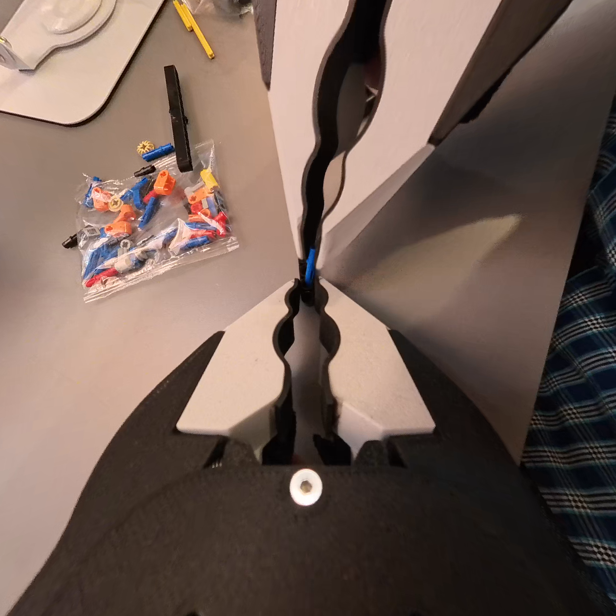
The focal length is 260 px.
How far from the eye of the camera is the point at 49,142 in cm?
21.7

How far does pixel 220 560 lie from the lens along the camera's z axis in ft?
0.134

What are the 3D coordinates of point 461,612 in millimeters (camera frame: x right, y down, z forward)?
(22, 43, 36)

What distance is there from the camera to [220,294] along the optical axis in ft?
0.531

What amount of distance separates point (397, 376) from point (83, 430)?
0.616ft

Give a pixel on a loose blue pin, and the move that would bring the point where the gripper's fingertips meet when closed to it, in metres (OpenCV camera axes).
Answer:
(160, 150), offset (-0.109, -0.100, 0.039)

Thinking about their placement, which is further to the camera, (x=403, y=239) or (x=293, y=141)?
(x=403, y=239)

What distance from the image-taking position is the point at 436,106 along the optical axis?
0.072 meters

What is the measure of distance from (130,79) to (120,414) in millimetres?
268

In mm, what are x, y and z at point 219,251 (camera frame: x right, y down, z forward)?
(-58, -37, 168)

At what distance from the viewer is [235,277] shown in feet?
0.534

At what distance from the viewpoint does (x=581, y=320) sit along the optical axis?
152mm

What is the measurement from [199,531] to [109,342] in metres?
0.165

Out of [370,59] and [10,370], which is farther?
[10,370]

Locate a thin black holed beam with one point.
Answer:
(306, 297)

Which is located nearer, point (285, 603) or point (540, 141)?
point (285, 603)

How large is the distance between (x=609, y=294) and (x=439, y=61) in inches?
6.51

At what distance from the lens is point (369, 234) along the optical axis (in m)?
0.156

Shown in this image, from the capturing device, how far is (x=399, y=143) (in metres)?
0.080

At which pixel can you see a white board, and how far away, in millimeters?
(76, 76), 225 millimeters
